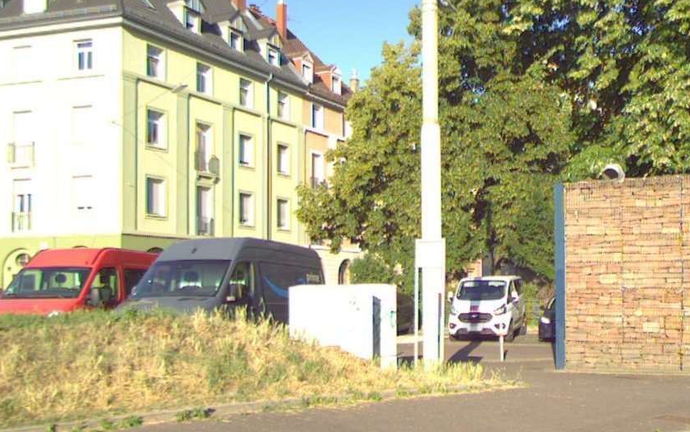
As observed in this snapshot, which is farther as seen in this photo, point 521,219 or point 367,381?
point 521,219

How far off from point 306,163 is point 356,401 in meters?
44.4

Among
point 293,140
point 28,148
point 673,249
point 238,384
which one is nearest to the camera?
point 238,384

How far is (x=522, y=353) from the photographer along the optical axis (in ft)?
63.7

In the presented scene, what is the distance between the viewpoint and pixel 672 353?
1430 centimetres

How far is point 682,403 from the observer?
9.27 metres

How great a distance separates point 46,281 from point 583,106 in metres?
24.5

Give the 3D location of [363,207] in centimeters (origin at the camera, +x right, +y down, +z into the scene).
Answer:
(91, -33, 3767)

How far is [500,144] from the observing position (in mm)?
31159

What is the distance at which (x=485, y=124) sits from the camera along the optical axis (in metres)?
32.0

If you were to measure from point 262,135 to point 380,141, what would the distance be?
14.5 m

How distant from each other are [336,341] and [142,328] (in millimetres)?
2839

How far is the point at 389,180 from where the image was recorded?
37504 mm

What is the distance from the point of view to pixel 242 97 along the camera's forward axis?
160ft

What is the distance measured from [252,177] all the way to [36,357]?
3989 cm

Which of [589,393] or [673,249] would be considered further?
[673,249]

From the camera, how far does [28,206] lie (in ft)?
137

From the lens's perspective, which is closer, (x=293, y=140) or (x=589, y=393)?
(x=589, y=393)

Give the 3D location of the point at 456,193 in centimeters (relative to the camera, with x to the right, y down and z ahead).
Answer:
(438, -84, 3181)

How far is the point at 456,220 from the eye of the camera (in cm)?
3117

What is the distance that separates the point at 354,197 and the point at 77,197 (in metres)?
14.2

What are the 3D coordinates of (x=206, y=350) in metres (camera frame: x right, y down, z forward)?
(-1.67, 1.60, 10.22)

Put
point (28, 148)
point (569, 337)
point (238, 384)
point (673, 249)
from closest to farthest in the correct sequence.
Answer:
point (238, 384) < point (673, 249) < point (569, 337) < point (28, 148)
